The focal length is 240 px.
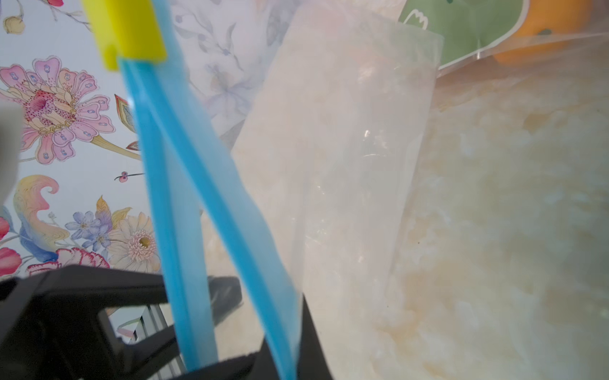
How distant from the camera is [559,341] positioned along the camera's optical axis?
0.177 m

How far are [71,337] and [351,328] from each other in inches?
9.06

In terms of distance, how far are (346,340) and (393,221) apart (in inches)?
4.89

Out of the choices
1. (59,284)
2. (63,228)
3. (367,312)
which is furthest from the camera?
(63,228)

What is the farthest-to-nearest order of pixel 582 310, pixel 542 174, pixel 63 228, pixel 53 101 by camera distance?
pixel 63 228 → pixel 53 101 → pixel 542 174 → pixel 582 310

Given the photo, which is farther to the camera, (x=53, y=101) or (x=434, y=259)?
(x=53, y=101)

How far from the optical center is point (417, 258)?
9.52 inches

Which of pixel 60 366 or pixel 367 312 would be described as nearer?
pixel 60 366

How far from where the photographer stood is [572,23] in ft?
0.528

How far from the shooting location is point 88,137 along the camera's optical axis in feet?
1.309

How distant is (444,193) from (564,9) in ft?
0.480

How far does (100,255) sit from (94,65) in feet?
1.066

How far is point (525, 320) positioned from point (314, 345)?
0.202m

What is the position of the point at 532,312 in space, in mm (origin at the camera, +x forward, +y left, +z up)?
(188, -164, -82)

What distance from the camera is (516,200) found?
20.9cm

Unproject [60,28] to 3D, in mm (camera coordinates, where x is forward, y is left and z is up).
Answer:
(337, 374, 231)

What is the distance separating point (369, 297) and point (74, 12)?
22.17 inches

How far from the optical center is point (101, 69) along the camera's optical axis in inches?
15.09

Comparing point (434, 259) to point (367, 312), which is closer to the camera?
point (434, 259)

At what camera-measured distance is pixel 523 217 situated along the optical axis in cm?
20.4

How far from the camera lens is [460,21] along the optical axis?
196 millimetres

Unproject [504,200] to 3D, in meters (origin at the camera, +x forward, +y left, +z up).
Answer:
(0.214, -0.170, -0.007)

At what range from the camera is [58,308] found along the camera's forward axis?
0.089 meters
